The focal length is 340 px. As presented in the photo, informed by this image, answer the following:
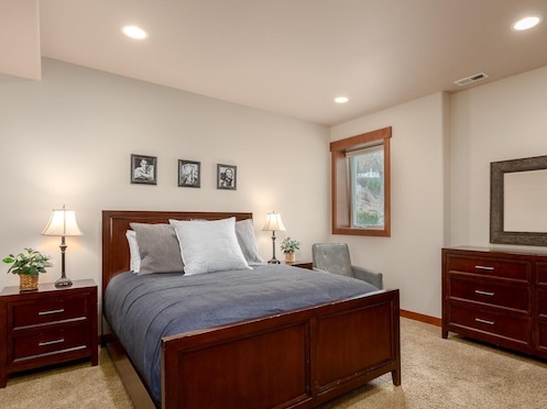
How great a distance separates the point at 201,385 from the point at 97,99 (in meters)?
2.87

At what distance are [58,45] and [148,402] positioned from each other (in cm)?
275

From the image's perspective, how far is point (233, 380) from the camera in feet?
5.42

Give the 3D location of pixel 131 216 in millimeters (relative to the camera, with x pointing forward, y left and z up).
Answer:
(3415, 1354, -119)

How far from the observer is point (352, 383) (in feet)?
6.75

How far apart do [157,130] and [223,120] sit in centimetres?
78

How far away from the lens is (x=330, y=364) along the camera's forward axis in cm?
199

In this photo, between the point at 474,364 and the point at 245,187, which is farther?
the point at 245,187

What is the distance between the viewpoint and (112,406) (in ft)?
7.17

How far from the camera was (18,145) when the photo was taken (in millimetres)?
3035

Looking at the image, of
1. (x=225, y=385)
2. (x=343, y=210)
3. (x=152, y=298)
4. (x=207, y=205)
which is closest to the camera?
(x=225, y=385)

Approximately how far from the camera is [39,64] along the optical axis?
2818 mm

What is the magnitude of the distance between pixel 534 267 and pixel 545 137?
4.12 feet

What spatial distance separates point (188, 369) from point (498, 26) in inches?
116

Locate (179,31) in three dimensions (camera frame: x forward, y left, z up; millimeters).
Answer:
(2610, 670, 1258)

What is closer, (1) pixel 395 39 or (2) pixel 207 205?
(1) pixel 395 39

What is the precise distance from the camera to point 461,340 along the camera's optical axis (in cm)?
314

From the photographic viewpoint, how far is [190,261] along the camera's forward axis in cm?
292

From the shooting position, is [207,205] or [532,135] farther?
[207,205]

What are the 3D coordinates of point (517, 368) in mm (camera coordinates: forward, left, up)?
(2481, -1925, -1296)

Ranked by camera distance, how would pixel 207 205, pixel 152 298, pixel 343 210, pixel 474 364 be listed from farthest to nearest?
pixel 343 210, pixel 207 205, pixel 474 364, pixel 152 298

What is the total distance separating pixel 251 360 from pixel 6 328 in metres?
1.93

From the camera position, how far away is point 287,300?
1985 mm
